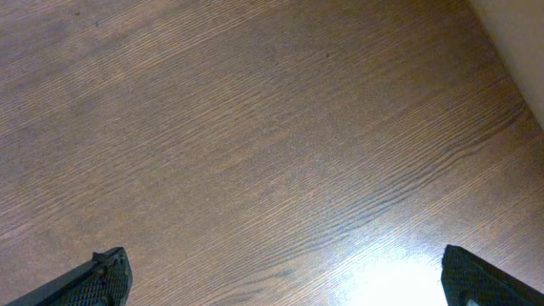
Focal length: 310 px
### What depth does the camera see point 161,222 at?
33.2 cm

### Tell me how far into the scene point 229,97 sits, measured from the camera.
35.7 cm

### What's the z-distance of point 180,114 from the camera?
34.9 cm

### Tell me the distance from the viewpoint to point 79,281.
7.7 cm

### Between point 340,234 and point 519,295, what's closest to the camera?
Point 519,295

### Any idea how far point 180,114 is from point 161,222?
11.9 cm

### Can you tell how far point 128,82 is from the camera?
34.7 cm

